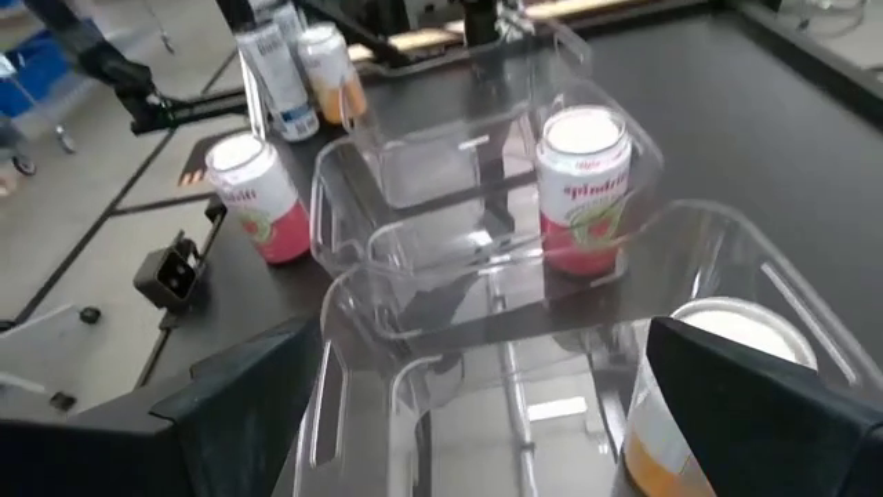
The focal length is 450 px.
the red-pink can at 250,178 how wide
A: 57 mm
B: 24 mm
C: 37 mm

A

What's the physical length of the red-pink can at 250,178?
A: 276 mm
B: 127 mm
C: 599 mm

B

